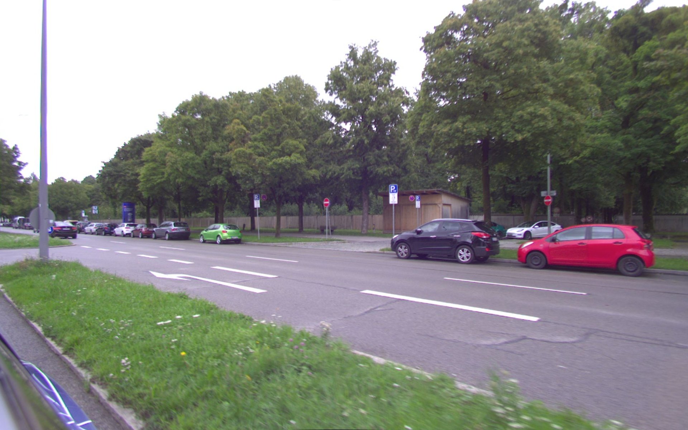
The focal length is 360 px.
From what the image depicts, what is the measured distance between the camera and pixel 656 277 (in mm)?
9948

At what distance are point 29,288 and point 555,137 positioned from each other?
15.3 m

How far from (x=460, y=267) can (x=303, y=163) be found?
15.5m

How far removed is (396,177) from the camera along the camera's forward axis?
28.8m

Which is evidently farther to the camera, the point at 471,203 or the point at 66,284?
the point at 471,203

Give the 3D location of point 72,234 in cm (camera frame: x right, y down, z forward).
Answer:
(-2256, 173, 3027)

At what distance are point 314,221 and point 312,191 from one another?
1443 centimetres

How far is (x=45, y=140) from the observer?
9.36 m

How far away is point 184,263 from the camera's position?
41.3ft

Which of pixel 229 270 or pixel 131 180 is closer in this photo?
pixel 229 270

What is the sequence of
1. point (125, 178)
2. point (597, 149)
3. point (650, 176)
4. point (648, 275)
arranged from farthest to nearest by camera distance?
point (125, 178) → point (650, 176) → point (597, 149) → point (648, 275)

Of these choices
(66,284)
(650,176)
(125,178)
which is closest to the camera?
(66,284)

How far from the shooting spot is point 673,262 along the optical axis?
12039mm

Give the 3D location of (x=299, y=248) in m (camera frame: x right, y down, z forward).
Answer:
(-2.45, 2.09, 22.34)

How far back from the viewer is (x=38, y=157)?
936cm

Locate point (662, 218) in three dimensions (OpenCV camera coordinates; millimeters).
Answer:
(29851, 447, 33006)

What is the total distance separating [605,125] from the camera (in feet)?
72.9

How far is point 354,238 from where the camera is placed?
94.2ft

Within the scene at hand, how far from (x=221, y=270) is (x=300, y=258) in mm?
4590

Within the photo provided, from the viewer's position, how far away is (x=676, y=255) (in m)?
13.9

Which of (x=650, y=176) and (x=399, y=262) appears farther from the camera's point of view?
(x=650, y=176)

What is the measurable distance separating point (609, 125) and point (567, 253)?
1605 cm

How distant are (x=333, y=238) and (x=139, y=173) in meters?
21.8
